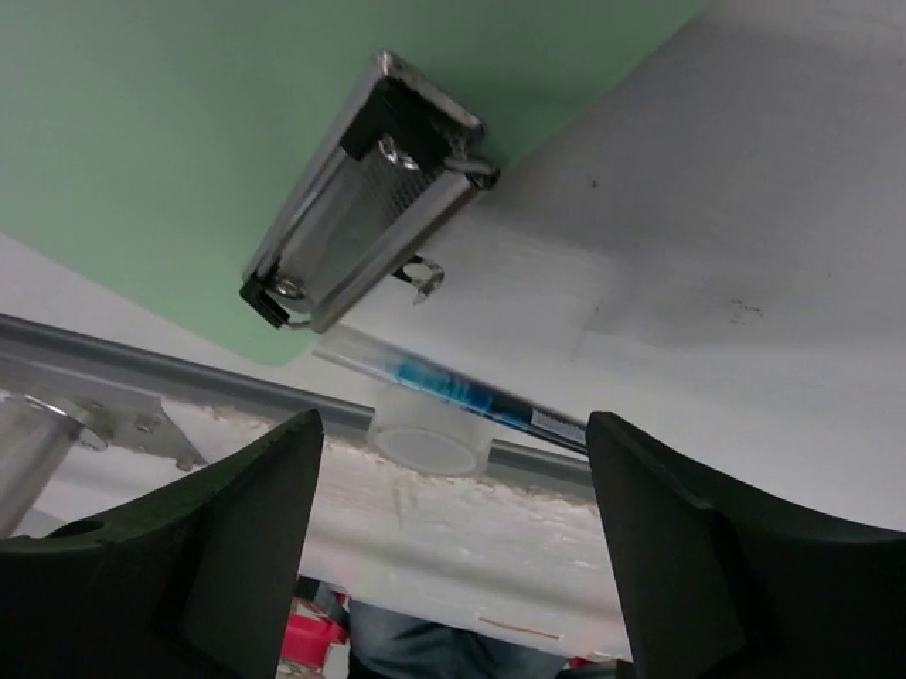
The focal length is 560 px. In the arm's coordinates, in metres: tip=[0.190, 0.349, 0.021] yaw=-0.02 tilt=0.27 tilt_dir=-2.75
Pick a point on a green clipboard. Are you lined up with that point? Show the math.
Green clipboard: pixel (164, 120)
Going straight down, the gripper lands at: (483, 320)
Gap right in the image: about -0.079 m
Gap up in the image: about 0.057 m
Image right, in the arm's axes = (cos(yaw), sin(yaw)) = (cos(-0.02), sin(-0.02)) = (1.000, -0.020)
Image up, in the arm's axes = (-sin(yaw), cos(yaw)) = (0.020, 1.000)
Move = gap right * image right + gap up * image up = -0.079 * (1.000, -0.020) + 0.057 * (0.020, 1.000) = (-0.078, 0.059) m
Goal = tip + move = (0.190, 0.349) + (-0.078, 0.059) = (0.112, 0.408) m
Length of the move = sqrt((-0.078)^2 + 0.059^2) = 0.098 m
Lined up (within 0.02 m)? 0.098 >= 0.02, so no
